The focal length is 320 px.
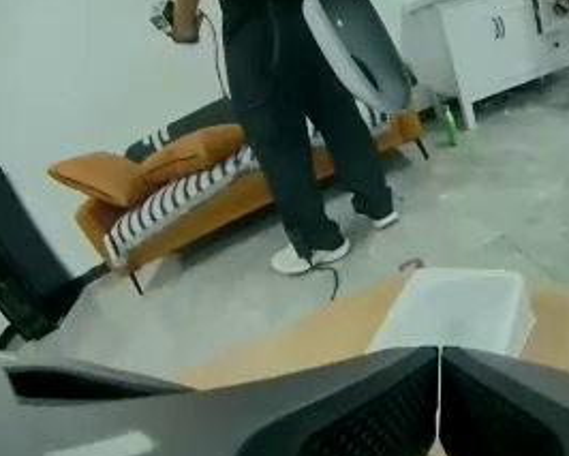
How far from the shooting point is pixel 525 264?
676mm

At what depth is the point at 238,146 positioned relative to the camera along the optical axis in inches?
68.34

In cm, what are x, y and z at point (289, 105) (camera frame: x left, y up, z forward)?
(0.0, 36.2, 97.1)

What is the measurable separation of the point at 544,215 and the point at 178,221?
4.862 feet

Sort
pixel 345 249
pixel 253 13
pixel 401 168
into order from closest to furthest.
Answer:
pixel 253 13
pixel 345 249
pixel 401 168

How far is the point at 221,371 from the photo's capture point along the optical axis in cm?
33.3

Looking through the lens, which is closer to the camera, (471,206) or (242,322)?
(471,206)

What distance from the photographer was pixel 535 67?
1.324 metres

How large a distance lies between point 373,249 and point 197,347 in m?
0.706

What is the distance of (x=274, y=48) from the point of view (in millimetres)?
851

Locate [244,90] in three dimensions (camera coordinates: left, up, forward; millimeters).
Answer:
(135, 390, 953)

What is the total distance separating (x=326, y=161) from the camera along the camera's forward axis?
1.450m

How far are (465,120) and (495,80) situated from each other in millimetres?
301

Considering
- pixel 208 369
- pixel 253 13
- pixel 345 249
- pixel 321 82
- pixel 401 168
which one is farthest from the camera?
pixel 401 168

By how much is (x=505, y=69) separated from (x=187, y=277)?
202.0 centimetres

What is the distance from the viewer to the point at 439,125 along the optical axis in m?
1.788

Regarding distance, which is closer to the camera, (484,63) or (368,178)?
(368,178)

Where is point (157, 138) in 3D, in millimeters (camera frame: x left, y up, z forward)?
(777, 502, 2016)

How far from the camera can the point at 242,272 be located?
4.777ft

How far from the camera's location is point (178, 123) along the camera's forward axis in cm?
198.2

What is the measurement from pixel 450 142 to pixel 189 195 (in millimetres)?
1291

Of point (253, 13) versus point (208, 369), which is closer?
point (208, 369)

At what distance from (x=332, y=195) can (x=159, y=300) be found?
3.206 feet
